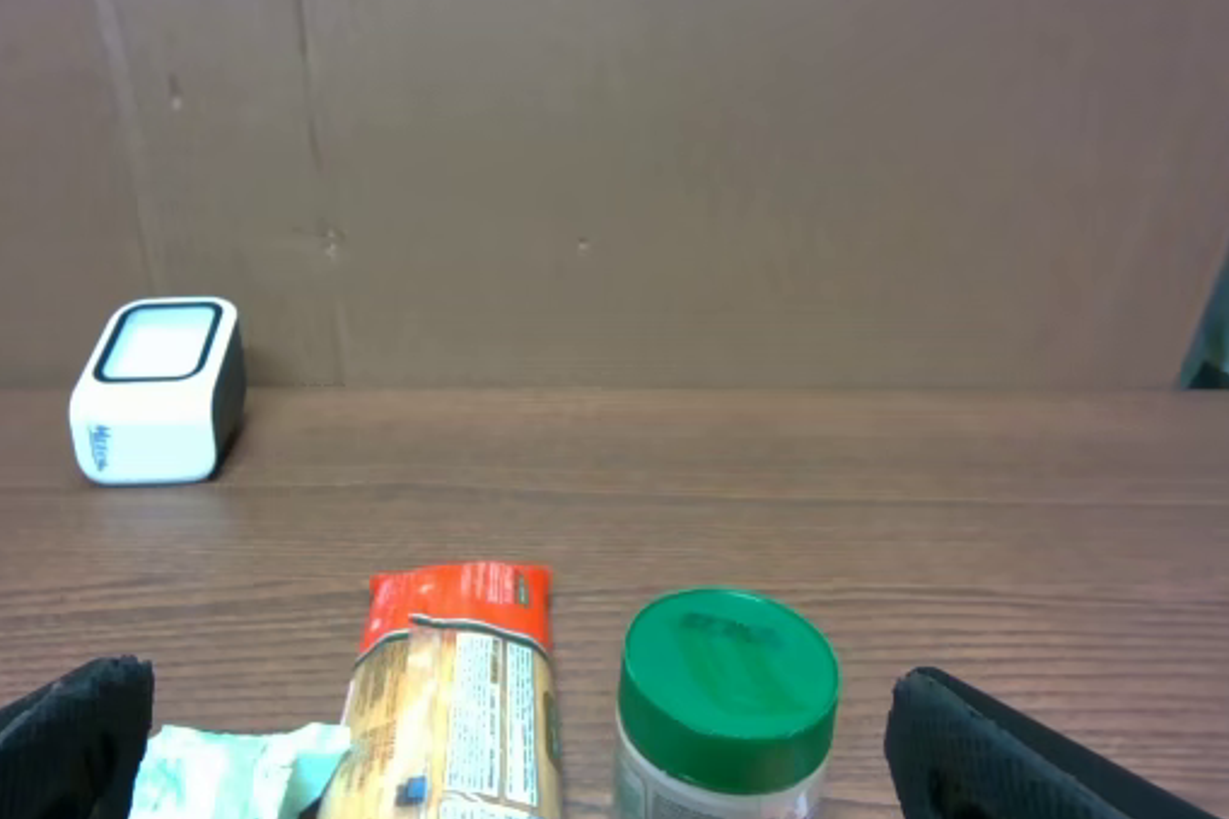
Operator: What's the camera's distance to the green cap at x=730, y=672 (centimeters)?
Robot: About 23.4 cm from the camera.
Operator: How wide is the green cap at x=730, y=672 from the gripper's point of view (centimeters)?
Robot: Looks like 6.0 cm.
